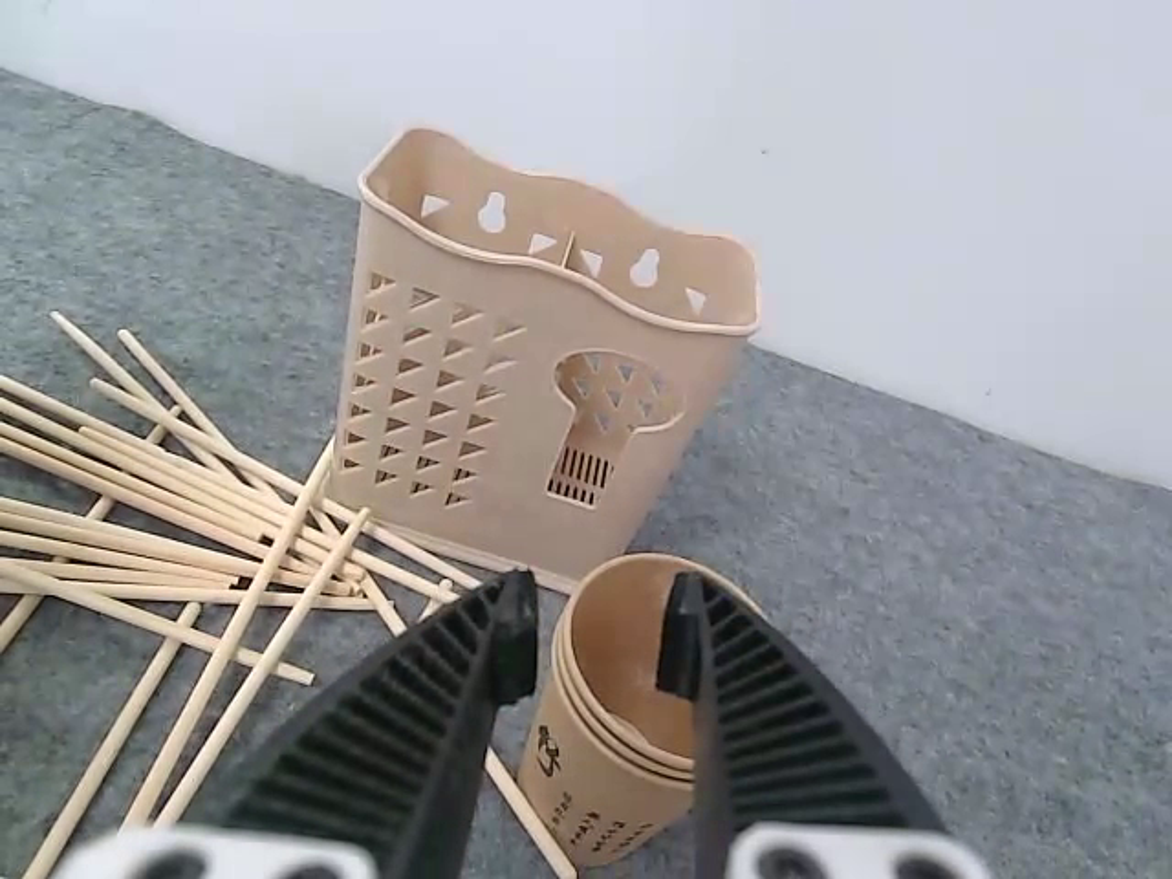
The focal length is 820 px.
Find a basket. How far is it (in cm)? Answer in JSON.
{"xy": [542, 339], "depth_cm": 29.6}
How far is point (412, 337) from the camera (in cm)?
30.6
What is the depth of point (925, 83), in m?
0.49
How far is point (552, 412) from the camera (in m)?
0.32
